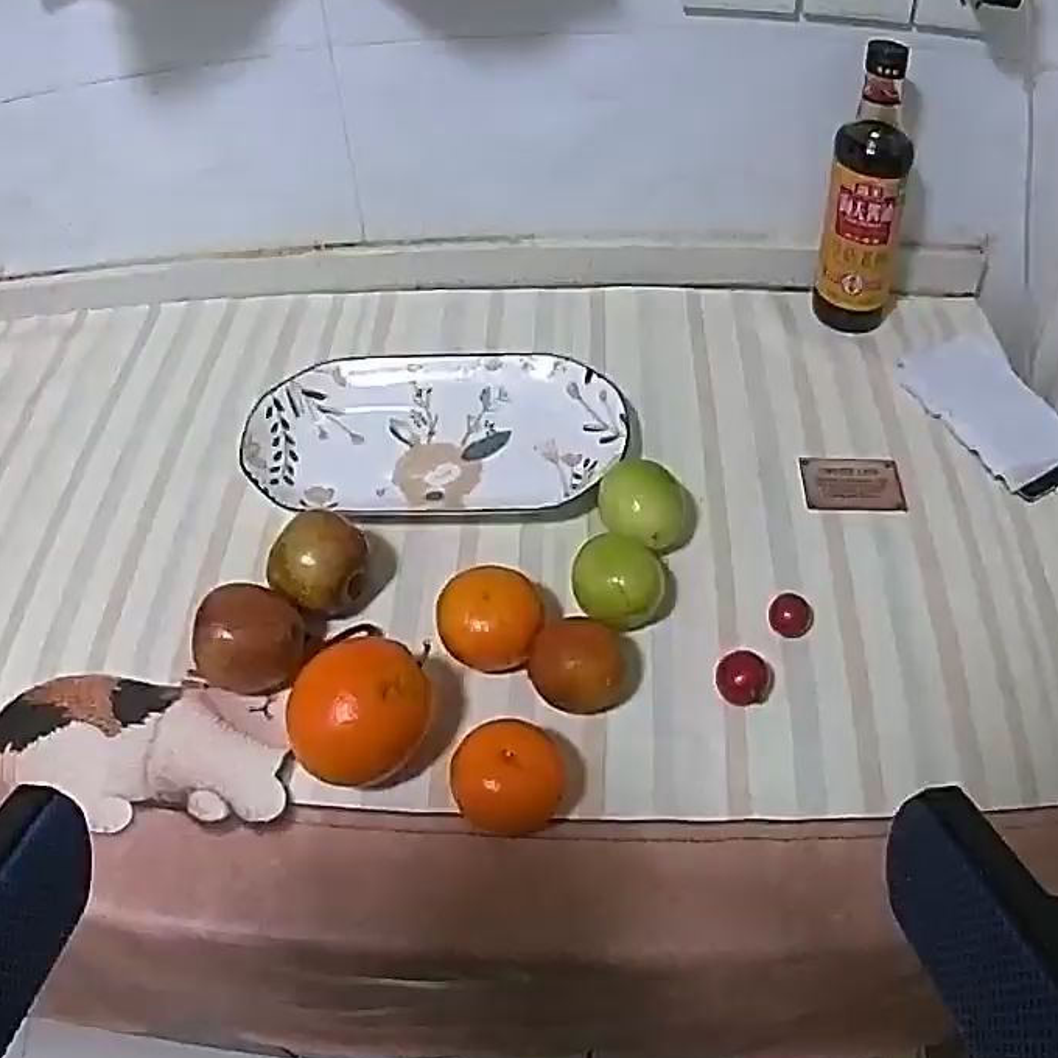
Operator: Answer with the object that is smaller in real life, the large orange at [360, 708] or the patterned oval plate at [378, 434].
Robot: large orange
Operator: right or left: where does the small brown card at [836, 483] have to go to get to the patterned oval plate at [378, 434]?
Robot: left
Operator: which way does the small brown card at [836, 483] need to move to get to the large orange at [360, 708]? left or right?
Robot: left
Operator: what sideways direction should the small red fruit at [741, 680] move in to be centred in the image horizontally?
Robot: left
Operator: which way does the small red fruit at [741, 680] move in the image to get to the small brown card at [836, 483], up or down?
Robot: up
